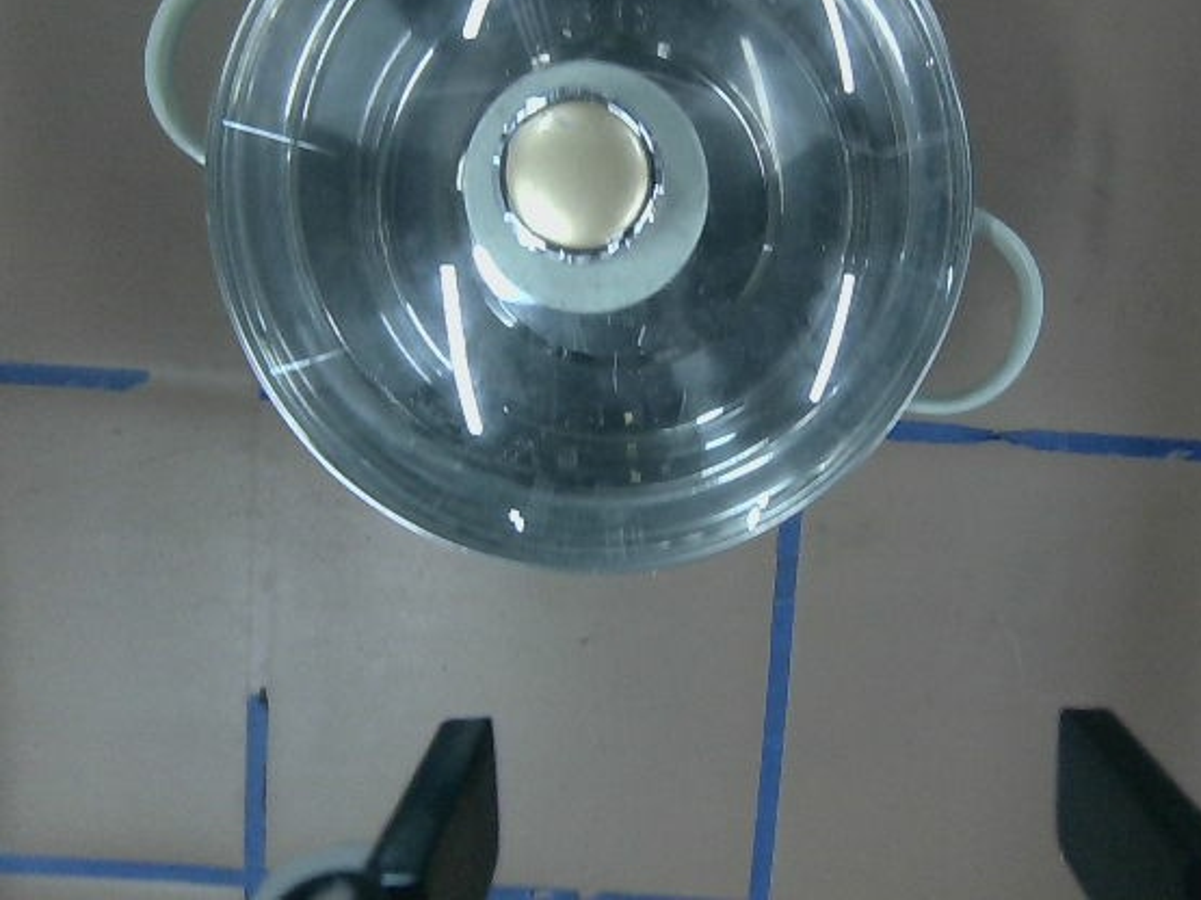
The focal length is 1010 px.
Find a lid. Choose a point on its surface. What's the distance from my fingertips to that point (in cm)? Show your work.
Where the fingertips would meet: at (770, 743), depth ≈ 16.0 cm
Lid: at (589, 174), depth ≈ 26.2 cm
Forward = object depth - fingertip depth = 26.2 - 16.0 = 10.2 cm
Right of the fingertips ≈ -4.0 cm
Down from the fingertips ≈ -11.1 cm
Distance = √(forward² + right² + down²) = √(10.2² + (-4.0)² + (-11.1)²) = 15.6 cm
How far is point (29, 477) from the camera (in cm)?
46.8
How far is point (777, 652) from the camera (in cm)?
48.0
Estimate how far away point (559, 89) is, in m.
0.27
